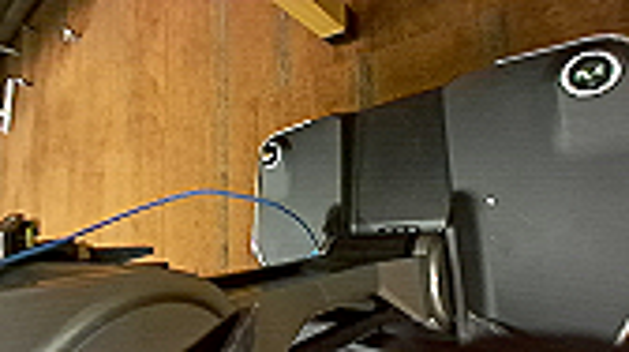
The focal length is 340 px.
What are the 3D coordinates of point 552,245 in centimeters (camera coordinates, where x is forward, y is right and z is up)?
(40.9, 28.9, -8.4)

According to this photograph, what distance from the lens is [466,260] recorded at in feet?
1.491

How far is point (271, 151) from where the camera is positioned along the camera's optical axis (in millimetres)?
726

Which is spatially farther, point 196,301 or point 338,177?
point 338,177

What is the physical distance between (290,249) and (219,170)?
744 mm

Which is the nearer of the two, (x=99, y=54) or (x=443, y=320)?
(x=443, y=320)

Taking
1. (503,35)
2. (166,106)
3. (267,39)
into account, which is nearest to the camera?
(503,35)

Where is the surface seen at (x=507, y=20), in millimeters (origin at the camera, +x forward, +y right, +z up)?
(730, 419, 337)

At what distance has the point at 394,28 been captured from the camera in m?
0.883

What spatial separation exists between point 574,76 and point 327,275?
0.385 meters

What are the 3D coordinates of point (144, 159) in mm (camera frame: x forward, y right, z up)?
(1691, -847, 84)

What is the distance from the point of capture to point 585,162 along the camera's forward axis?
39.7 cm

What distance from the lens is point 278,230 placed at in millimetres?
686

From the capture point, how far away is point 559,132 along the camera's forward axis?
16.24 inches

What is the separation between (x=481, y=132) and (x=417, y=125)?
0.377 feet

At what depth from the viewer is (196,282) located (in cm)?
20.1

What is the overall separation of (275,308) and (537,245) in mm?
350

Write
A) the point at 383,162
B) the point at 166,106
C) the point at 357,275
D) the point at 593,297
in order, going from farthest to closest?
the point at 166,106 → the point at 383,162 → the point at 593,297 → the point at 357,275

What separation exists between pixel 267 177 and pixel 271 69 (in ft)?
1.861

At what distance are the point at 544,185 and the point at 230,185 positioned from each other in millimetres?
1035

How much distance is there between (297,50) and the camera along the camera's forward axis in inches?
42.92

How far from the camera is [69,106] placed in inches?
97.81

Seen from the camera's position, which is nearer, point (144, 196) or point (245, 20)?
point (245, 20)
